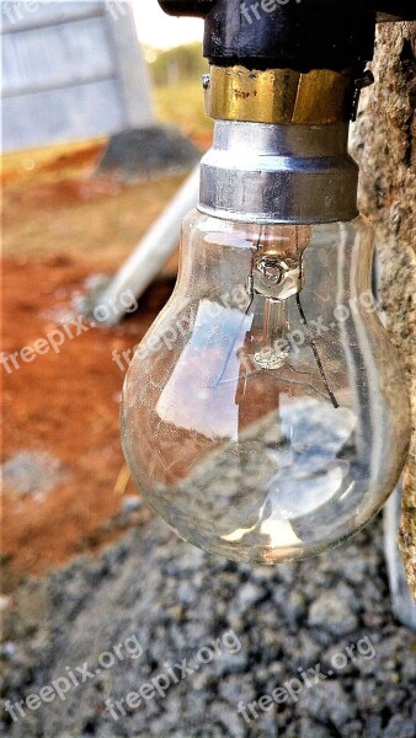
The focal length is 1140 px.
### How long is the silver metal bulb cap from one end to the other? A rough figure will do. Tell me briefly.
The overall length of the silver metal bulb cap works out to 3cm.

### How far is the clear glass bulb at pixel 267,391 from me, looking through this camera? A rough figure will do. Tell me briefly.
The z-distance from the camera to the clear glass bulb at pixel 267,391 is 22cm.

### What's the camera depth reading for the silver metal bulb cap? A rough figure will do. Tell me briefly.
The z-distance from the camera to the silver metal bulb cap is 19cm.

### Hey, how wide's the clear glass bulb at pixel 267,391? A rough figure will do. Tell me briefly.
The true width of the clear glass bulb at pixel 267,391 is 5cm.

